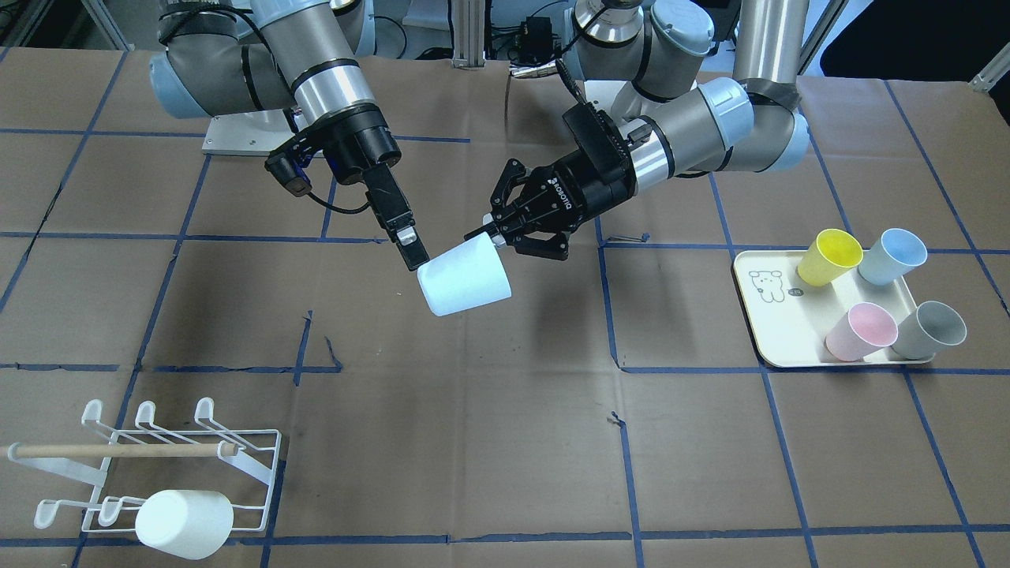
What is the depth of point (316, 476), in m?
0.766
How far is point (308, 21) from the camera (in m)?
0.545
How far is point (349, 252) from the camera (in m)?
0.947
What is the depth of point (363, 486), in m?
0.763
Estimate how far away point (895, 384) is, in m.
0.871
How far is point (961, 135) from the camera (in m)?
1.167
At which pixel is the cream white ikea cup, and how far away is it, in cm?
(188, 523), 58.9 cm
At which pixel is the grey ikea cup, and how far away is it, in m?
(933, 326), 0.880 m
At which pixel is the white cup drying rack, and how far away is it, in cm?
(142, 459), 76.5 cm
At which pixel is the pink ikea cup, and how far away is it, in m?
(866, 328), 0.877 m
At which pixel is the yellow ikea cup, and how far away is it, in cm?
(832, 252), 94.4 cm
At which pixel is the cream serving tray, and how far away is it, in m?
(792, 319), 0.923 m
